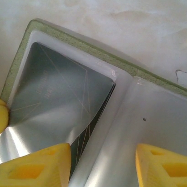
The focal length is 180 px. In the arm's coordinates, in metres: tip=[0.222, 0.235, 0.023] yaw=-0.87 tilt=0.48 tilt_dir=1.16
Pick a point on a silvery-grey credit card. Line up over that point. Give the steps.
Silvery-grey credit card: pixel (57, 97)
Spot straight below the gripper: (108, 143)
Gap right in the picture: about -0.031 m
Gap up in the picture: about 0.028 m
Picture right, in the arm's axes = (cos(yaw), sin(yaw)) = (cos(-0.87), sin(-0.87)) = (0.645, -0.764)
Picture up, in the arm's axes = (-sin(yaw), cos(yaw)) = (0.764, 0.645)
Move = gap right * picture right + gap up * picture up = -0.031 * (0.645, -0.764) + 0.028 * (0.764, 0.645) = (0.001, 0.042) m
Target = tip + move = (0.222, 0.235) + (0.001, 0.042) = (0.223, 0.277) m
Distance to move = sqrt(0.001^2 + 0.042^2) = 0.042 m
Already lined up (within 0.02 m)? 0.042 >= 0.02, so no
